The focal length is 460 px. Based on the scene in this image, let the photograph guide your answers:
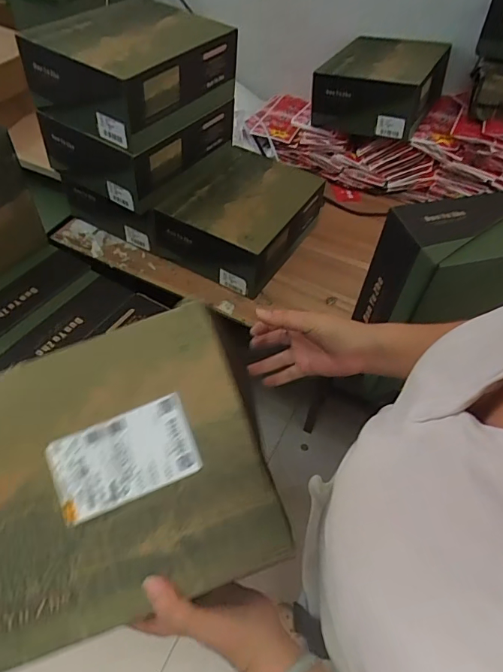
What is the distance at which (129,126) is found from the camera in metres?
0.793

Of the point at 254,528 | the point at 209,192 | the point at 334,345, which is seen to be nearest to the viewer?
the point at 254,528

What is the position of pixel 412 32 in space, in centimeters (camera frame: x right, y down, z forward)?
(46.8, -88.0, 133.5)

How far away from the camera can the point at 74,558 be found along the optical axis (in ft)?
1.295

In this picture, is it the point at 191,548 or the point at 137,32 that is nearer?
the point at 191,548

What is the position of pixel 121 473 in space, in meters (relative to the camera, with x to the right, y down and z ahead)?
(-0.120, 0.127, 0.425)

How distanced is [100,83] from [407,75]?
2.395 ft

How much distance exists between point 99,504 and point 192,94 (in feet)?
2.608

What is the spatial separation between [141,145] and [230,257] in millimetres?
262

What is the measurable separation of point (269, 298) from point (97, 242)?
43.0 centimetres

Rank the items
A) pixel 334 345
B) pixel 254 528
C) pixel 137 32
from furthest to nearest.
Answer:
pixel 137 32 → pixel 334 345 → pixel 254 528

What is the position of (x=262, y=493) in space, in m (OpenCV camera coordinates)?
(0.010, 0.138, 0.402)

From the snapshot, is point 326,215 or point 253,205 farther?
point 326,215

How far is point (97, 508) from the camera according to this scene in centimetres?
41.5

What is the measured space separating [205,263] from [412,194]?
62.5cm

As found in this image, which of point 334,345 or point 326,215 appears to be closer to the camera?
point 334,345

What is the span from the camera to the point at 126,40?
818 mm

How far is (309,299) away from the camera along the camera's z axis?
3.298 ft

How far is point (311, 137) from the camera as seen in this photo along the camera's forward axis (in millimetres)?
1254

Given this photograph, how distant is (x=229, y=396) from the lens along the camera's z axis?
42.9 cm

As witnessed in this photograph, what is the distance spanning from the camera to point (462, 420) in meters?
0.263

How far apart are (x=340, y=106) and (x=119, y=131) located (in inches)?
23.63

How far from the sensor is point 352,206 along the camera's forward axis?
48.54 inches
